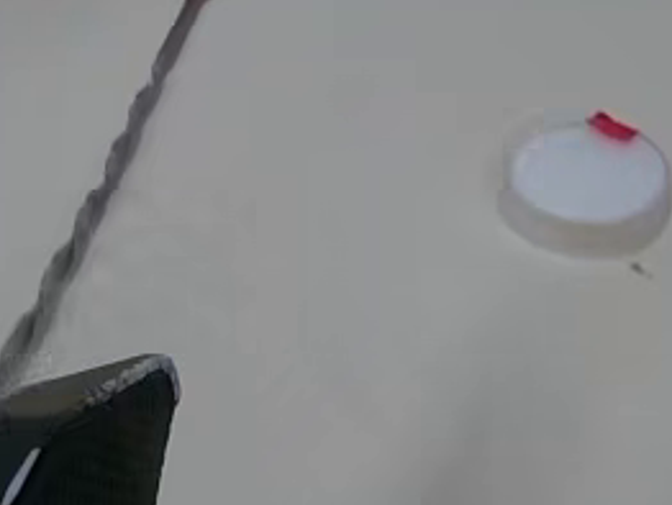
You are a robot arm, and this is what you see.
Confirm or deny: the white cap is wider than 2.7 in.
no
